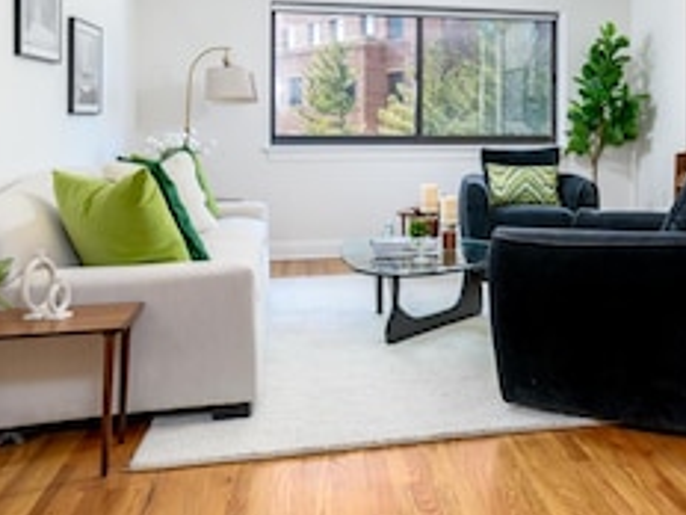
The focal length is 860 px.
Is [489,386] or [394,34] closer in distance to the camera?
[489,386]

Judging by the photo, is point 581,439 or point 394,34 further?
point 394,34

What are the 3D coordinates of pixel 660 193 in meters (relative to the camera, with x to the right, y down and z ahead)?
(2.51, -0.48, 6.44)

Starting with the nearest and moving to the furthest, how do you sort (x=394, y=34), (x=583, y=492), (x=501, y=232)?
(x=583, y=492) < (x=501, y=232) < (x=394, y=34)

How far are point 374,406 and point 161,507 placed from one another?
0.89 metres

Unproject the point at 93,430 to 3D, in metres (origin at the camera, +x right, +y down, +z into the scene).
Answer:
(-0.81, 0.57, 3.41)

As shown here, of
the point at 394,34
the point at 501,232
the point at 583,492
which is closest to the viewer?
the point at 583,492

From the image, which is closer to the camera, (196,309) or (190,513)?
(190,513)

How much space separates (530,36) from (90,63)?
11.7 feet

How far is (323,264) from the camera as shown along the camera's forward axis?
263 inches

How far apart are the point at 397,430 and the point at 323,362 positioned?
91cm

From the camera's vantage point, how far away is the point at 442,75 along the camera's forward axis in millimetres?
7096

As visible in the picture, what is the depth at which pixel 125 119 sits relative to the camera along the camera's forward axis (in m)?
6.61

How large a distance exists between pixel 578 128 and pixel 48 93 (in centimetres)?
389

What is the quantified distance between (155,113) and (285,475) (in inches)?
181

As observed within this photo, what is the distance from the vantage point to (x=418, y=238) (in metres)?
4.65

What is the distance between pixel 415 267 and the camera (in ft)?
13.5

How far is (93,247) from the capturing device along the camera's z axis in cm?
347

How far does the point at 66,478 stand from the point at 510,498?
1.35 meters

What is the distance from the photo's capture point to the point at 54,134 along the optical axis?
15.5 ft

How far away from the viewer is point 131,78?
6771 millimetres

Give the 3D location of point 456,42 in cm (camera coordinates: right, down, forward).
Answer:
(96, -181, 705)

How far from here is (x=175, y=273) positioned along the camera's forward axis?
3196mm
